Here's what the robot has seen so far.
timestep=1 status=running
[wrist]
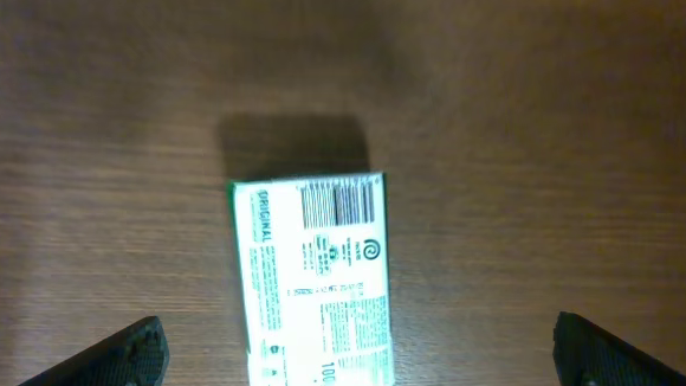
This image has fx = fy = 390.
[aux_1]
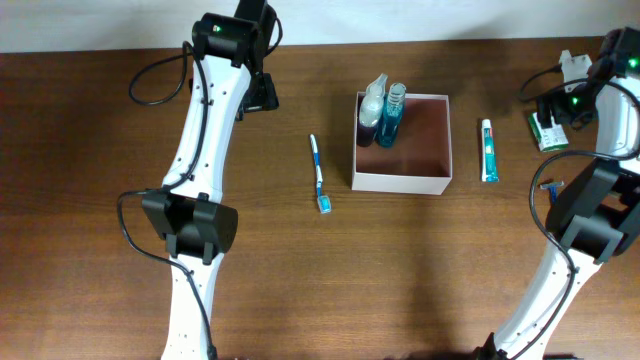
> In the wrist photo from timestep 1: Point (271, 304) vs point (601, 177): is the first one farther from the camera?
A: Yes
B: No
B
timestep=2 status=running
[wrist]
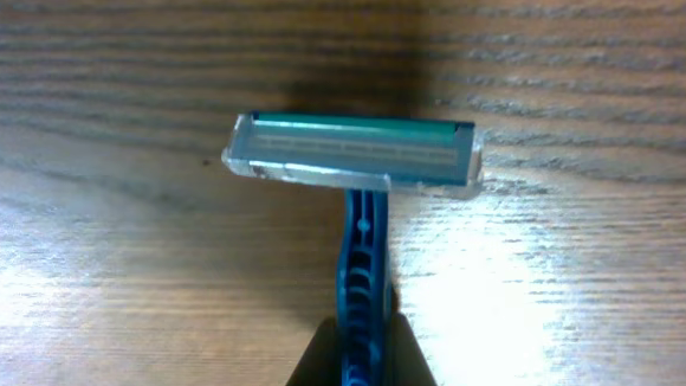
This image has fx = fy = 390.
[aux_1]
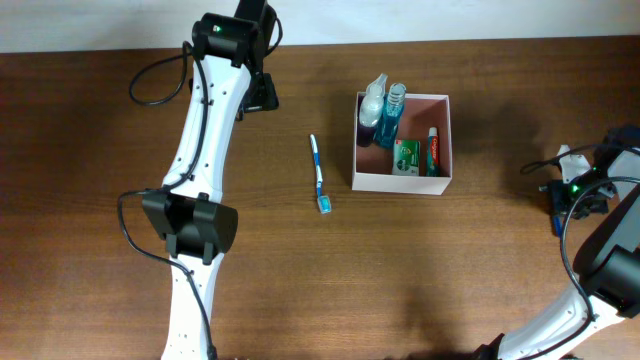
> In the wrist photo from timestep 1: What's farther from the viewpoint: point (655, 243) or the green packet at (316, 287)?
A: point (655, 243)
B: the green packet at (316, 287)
A
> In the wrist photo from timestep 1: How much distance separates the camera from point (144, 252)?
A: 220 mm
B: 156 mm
B
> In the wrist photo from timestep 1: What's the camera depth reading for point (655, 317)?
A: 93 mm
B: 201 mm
B
